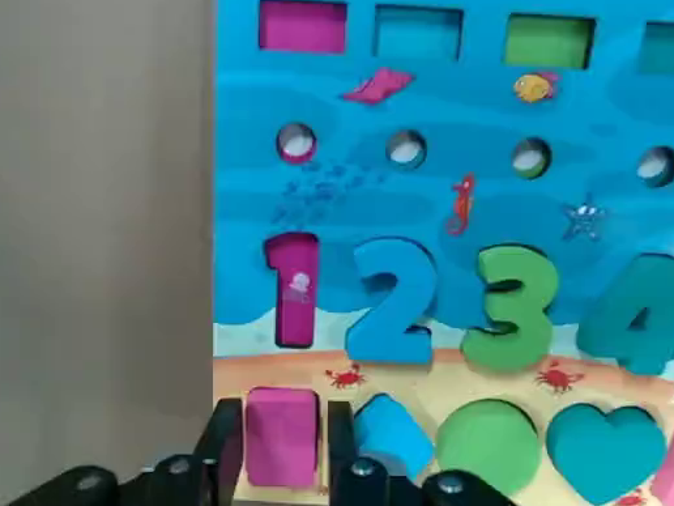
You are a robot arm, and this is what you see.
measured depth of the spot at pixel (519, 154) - 15.5 centimetres
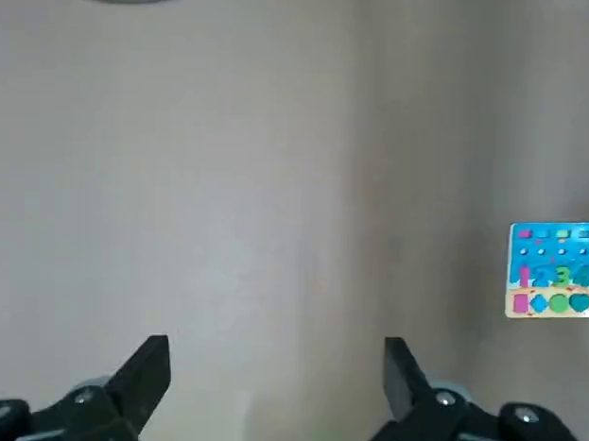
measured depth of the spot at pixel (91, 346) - 68.9 centimetres
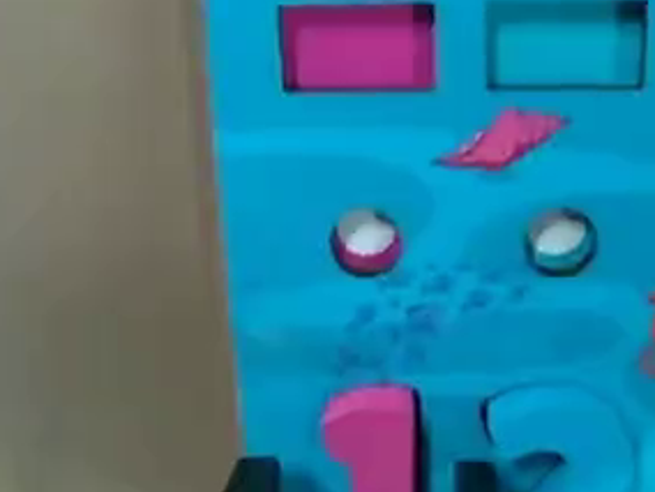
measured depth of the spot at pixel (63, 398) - 17.5 centimetres
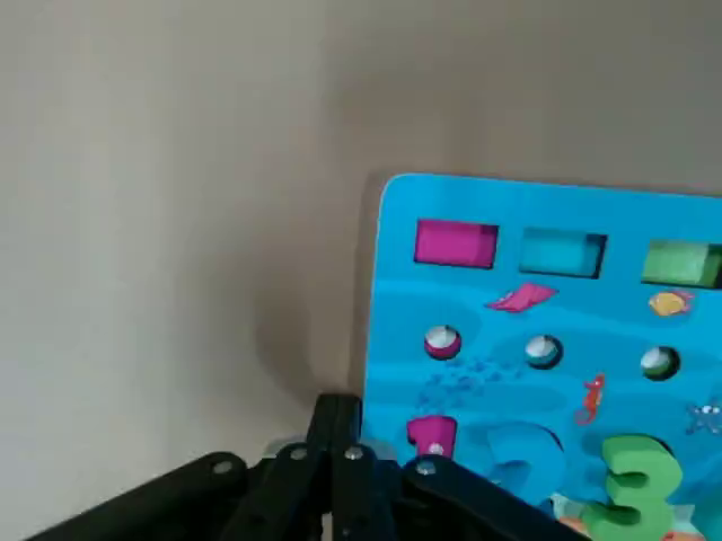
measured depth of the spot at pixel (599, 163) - 13.0 centimetres
